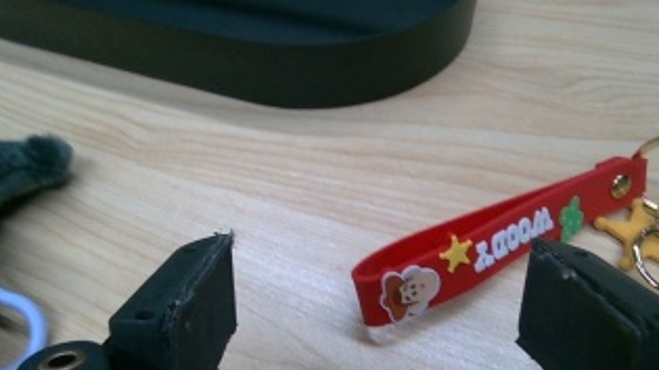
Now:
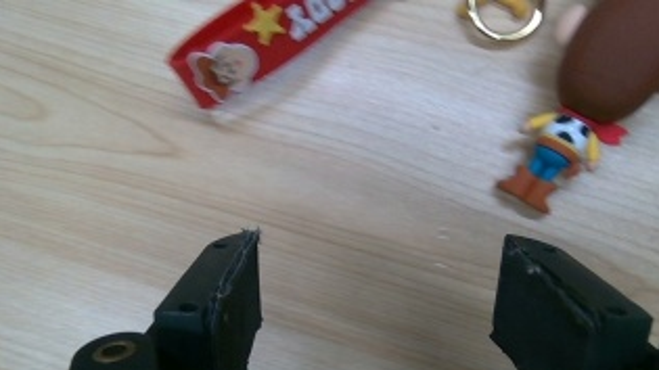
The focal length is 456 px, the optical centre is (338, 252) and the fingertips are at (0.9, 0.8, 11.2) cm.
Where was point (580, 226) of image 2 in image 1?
out of view
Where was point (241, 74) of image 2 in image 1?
[421, 297]
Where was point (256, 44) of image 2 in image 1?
[443, 271]
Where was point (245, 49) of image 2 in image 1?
[433, 274]
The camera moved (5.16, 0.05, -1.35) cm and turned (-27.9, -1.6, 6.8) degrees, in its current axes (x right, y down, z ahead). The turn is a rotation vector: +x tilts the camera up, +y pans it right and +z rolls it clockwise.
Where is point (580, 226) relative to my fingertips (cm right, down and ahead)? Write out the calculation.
Same point in image 1: out of view, so can't triangulate
Depth ≈ 12.8 cm
Right of the camera = (x - centre x) · depth / focal length = (580 - 338) · 12.8 / 456 = 6.8 cm
Down from the camera = (y - centre y) · depth / focal length = (226 - 252) · 12.8 / 456 = -0.7 cm
Offset = (right, down, depth) - fingertips = (6.8, -0.7, 12.8) - (0.9, 0.8, 11.2) = (5.9, -1.5, 1.6) cm
Would the fingertips close on that exact spot? no
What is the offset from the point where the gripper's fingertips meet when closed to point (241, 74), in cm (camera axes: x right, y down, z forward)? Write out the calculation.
Same point in image 1: (421, 297)
Lens distortion: small
Corrected for the turn = (421, 297) rotated by (27.9, 1.6, -6.8) degrees = (433, 53)
Shift in x = 433 - 241 = 192 px
Pixels from centre = 433 - 338 = 95 px
Depth = (focal length · move right - pixels from centre · move ahead) / shift = (456 · 5.16 - 95 · (-1.35)) / 192 = (2352.96 - (-128.25)) / 192 = 2481.21 / 192 = 12.9 cm
Right of the camera = (x - centre x) · depth / focal length = (241 - 338) · 12.9 / 456 = -2.7 cm
Down from the camera = (y - centre y) · depth / focal length = (74 - 252) · 12.9 / 456 = -5.0 cm
Offset = (right, down, depth) - fingertips = (-2.7, -5.0, 12.9) - (0.9, 0.8, 11.2) = (-3.6, -5.8, 1.7) cm
Would the fingertips close on that exact spot? no
